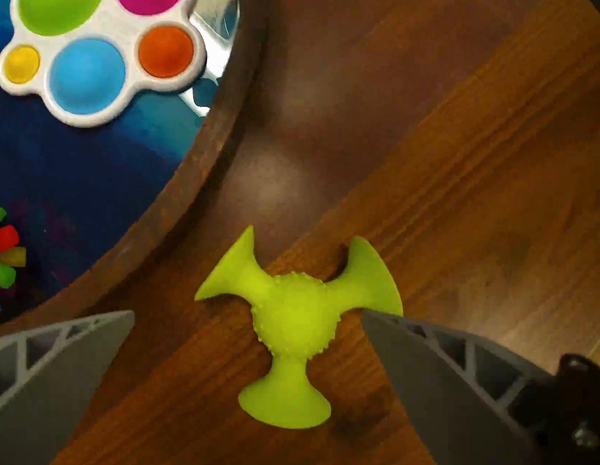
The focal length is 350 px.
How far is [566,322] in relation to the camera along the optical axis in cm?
25.2

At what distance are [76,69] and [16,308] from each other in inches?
5.93

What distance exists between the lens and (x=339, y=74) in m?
0.23

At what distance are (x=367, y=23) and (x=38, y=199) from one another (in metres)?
0.24

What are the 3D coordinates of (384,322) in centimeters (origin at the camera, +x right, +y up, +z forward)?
(2.5, -2.6, 10.3)

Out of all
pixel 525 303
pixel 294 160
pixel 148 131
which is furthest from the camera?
pixel 525 303

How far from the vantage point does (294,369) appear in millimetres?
187

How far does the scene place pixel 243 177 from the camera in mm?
217

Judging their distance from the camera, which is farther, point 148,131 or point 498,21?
point 498,21

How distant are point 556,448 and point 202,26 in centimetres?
24.1

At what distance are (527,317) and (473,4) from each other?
0.22 metres

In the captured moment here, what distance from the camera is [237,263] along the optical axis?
17.5 cm

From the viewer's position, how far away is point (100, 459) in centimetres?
20.6

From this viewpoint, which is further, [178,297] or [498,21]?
[498,21]

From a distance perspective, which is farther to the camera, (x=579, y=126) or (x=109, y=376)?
(x=579, y=126)

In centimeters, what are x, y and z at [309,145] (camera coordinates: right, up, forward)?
(0.8, 5.4, 22.3)

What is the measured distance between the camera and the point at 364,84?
227 millimetres

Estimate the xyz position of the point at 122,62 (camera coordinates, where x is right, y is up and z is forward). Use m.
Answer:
(-0.102, 0.101, 0.186)

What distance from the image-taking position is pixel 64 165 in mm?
189

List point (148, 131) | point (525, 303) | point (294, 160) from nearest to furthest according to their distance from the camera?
point (148, 131) → point (294, 160) → point (525, 303)

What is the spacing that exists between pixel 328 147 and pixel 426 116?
0.07 metres

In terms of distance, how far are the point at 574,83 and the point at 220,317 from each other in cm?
31.3

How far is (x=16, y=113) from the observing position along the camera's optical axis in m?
0.18
